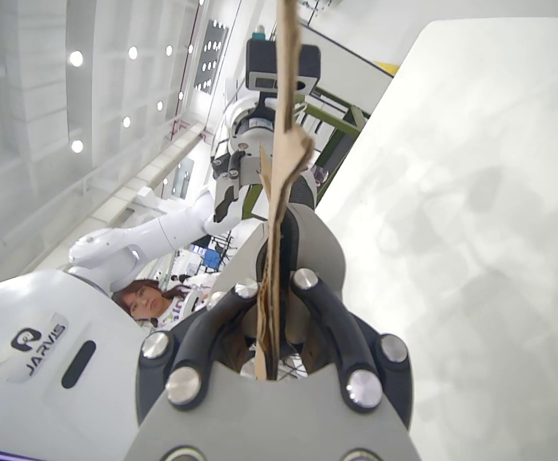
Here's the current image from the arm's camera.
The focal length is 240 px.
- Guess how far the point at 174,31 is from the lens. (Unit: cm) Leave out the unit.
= 526.0
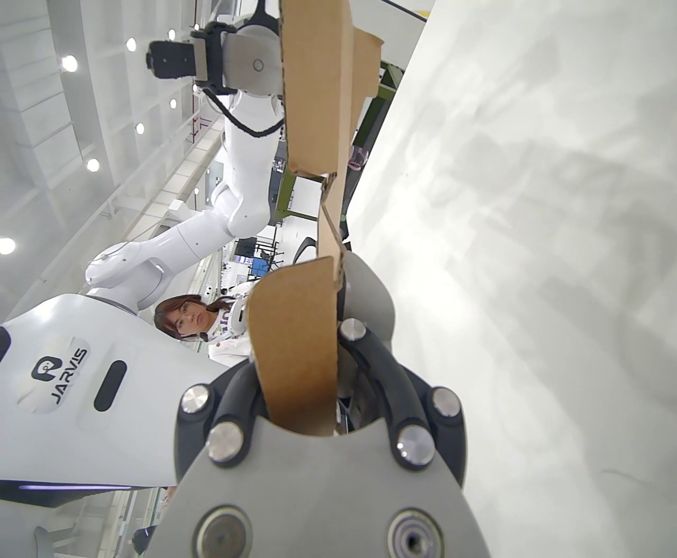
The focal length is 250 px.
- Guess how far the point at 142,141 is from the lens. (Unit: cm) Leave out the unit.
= 497.5
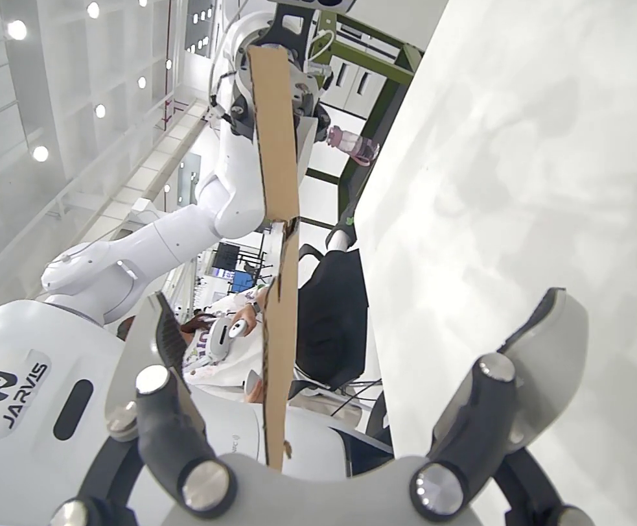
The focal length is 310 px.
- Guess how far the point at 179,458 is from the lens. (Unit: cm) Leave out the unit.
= 6.4
